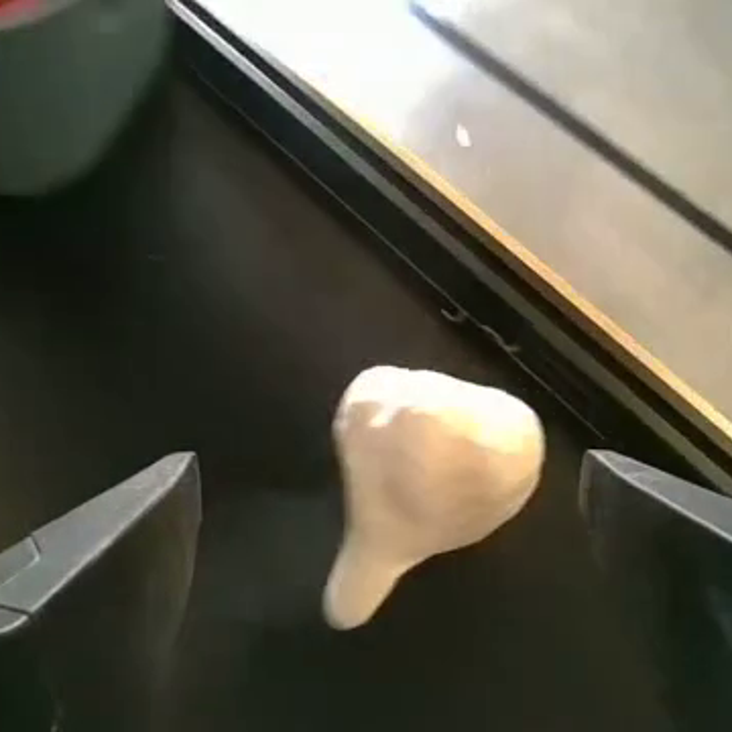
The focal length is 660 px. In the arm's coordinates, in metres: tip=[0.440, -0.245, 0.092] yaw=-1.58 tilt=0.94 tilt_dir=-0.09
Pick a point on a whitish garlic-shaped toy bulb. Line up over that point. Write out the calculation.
Whitish garlic-shaped toy bulb: at (428, 482)
Where the gripper would land: (345, 598)
Error right in the picture ~ 0.017 m
Error up in the picture ~ 0.020 m
Picture right, in the arm's axes = (cos(yaw), sin(yaw)) = (cos(-1.58), sin(-1.58)) = (-0.009, -1.000)
Picture up, in the arm's axes = (-sin(yaw), cos(yaw)) = (1.000, -0.009)
Move = error right * picture right + error up * picture up = 0.017 * (-0.009, -1.000) + 0.020 * (1.000, -0.009) = (0.020, -0.017) m
Goal = tip + move = (0.440, -0.245) + (0.020, -0.017) = (0.460, -0.262) m
Length of the move = sqrt(0.020**2 + (-0.017)**2) = 0.026 m
Lined up before the move (within 0.02 m)? 0.026 >= 0.02, so no
